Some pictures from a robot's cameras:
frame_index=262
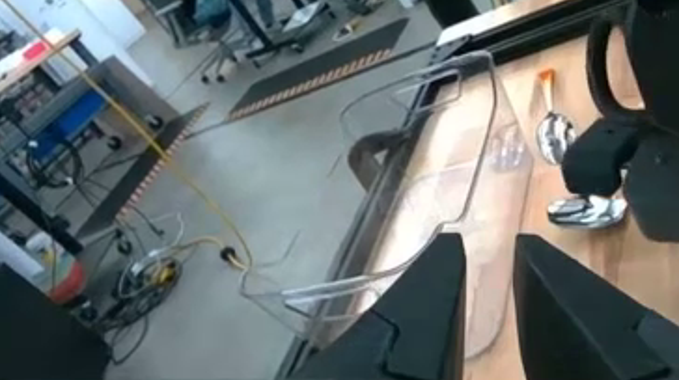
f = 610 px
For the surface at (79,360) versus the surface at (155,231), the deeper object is the surface at (155,231).
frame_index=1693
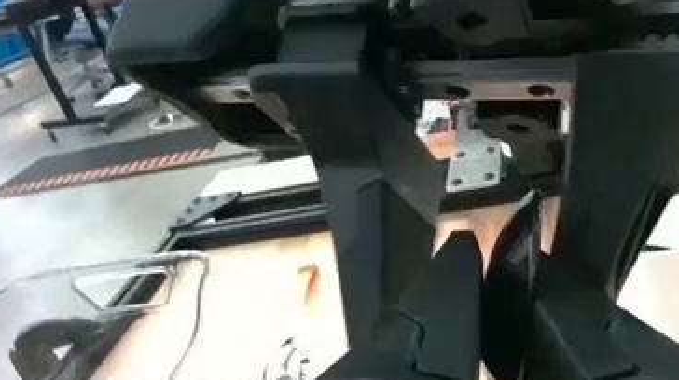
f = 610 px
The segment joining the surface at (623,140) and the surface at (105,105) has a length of 15.6 feet.
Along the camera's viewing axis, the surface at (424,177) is 0.5 feet out.
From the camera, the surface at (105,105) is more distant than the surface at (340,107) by 14.4 feet.
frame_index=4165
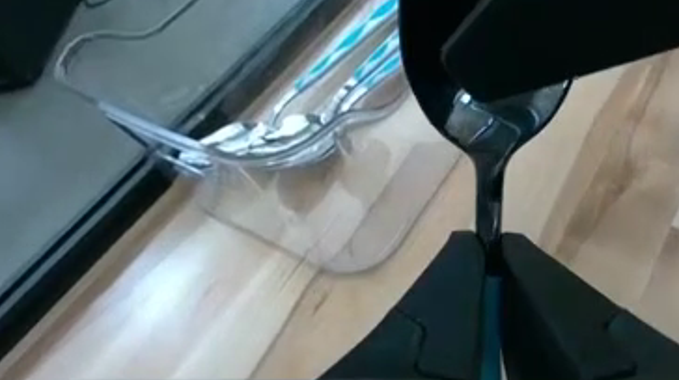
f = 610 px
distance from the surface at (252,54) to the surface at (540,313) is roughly 1.2 feet
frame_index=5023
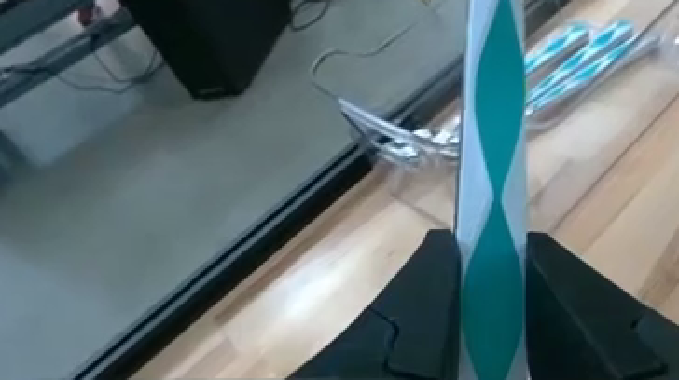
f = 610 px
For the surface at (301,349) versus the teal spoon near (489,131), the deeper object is the surface at (301,349).
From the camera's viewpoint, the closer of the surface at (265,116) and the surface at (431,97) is the surface at (431,97).
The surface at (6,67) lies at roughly 9.8 feet from the camera.
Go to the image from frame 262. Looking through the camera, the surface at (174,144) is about 15.4 feet away.
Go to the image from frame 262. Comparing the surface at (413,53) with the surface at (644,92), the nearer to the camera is the surface at (644,92).
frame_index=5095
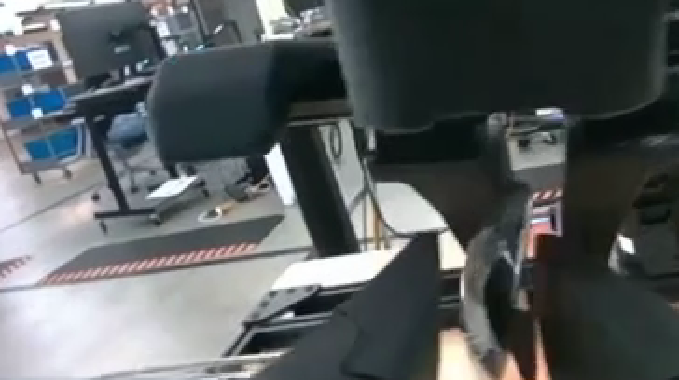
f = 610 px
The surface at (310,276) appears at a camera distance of 2.3 feet.
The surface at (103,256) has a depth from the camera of 13.3 feet.
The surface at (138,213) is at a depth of 15.0 feet.
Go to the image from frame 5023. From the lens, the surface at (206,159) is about 7.5 feet away.
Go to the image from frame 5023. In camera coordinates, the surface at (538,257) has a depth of 0.3 feet.
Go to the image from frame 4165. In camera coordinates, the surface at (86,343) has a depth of 1.1 feet.
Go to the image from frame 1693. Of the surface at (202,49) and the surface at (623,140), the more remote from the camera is the surface at (202,49).
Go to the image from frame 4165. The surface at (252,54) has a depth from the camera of 1.4 feet.
